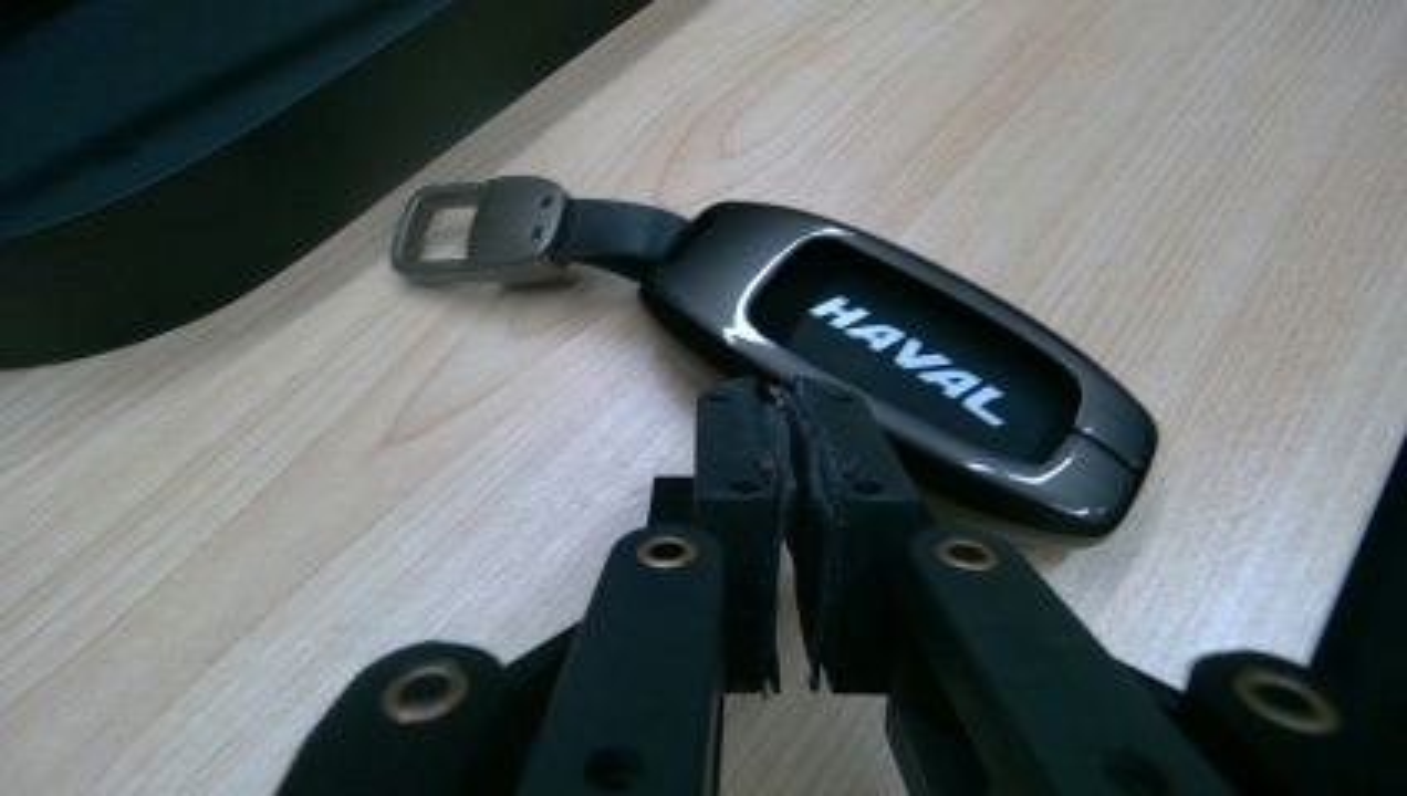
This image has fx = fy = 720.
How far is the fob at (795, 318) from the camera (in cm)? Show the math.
Real size: about 13.7 cm
Endpoints: (473, 186), (1151, 465)
Size in the image = sqrt((1151 - 473)^2 + (465 - 186)^2) = 733 px
Depth = focal length * real size / size in the image = 720 * 13.7 / 733 = 13.5 cm
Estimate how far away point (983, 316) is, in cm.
12.3
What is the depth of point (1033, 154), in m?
0.162
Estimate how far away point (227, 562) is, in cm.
12.3
